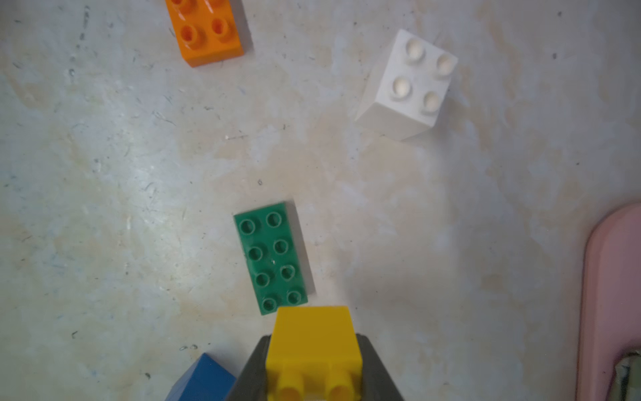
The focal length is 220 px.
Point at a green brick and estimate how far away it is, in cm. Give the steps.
Location: (261, 224)
Edge pixels: (247, 265), (296, 252)
Apparent size = sqrt((296 - 247)**2 + (265 - 252)**2) = 51 px
Real size ~ 3.1 cm
Depth = focal length * real size / apparent size = 220 * 3.1 / 51 = 13.4 cm
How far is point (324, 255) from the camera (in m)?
0.153
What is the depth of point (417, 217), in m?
0.154
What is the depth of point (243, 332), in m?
0.156
